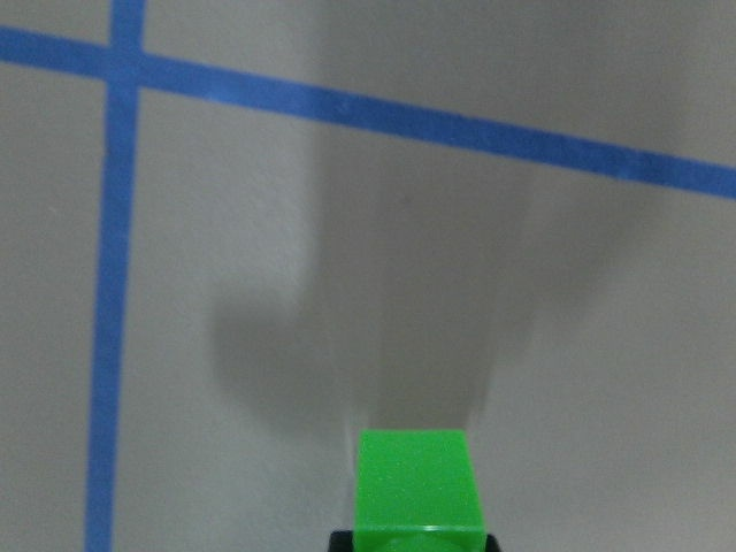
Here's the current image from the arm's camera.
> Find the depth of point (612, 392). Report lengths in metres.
0.21 metres
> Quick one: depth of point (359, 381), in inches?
8 inches
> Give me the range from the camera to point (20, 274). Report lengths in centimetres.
19 centimetres
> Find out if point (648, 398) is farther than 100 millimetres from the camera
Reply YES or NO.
YES
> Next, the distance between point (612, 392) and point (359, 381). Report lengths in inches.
4 inches
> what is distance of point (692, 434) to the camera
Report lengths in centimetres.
21 centimetres
